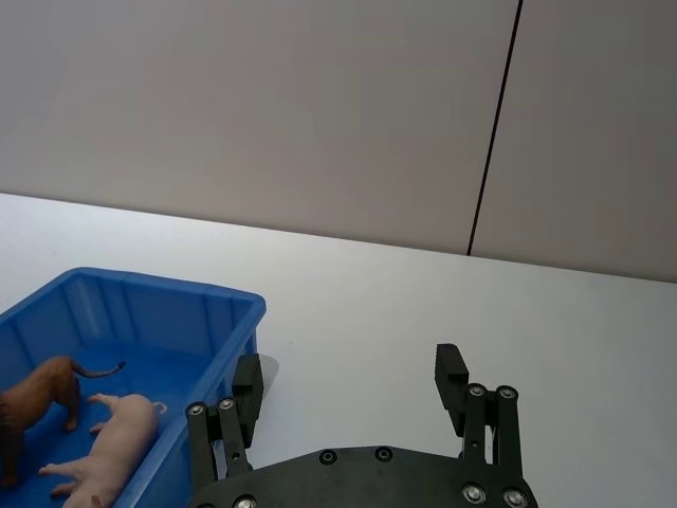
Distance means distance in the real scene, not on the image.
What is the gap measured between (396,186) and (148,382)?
0.349 meters

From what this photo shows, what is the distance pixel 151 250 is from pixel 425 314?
0.348 m

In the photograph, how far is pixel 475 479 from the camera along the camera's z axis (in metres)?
0.105

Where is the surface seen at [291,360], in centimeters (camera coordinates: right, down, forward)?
(-4.2, 9.5, 37.6)

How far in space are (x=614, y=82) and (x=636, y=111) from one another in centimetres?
3.9

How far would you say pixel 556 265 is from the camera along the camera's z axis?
52.1 cm

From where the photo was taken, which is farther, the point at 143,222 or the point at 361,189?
the point at 143,222

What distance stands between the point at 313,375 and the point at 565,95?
38.1 centimetres

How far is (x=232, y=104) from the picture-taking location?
526mm

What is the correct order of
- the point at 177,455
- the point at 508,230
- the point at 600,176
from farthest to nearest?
the point at 508,230 > the point at 600,176 > the point at 177,455

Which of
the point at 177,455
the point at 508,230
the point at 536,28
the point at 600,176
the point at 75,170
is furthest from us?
the point at 75,170

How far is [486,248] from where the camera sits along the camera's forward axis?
53.1 cm

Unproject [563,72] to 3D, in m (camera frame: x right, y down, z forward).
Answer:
(0.231, -0.186, 0.422)

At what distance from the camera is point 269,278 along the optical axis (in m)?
0.484

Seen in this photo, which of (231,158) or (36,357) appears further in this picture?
(231,158)

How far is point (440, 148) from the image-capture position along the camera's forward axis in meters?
0.488

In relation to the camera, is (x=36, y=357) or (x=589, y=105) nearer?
(x=36, y=357)

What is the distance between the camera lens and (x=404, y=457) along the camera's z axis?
114 mm

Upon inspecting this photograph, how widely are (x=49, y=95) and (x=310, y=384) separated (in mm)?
542

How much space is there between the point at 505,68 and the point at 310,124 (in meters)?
0.227

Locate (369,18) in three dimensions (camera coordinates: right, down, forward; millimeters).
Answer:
(34, -254, 444)

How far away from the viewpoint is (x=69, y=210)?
617 mm

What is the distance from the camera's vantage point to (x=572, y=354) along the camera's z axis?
391 mm
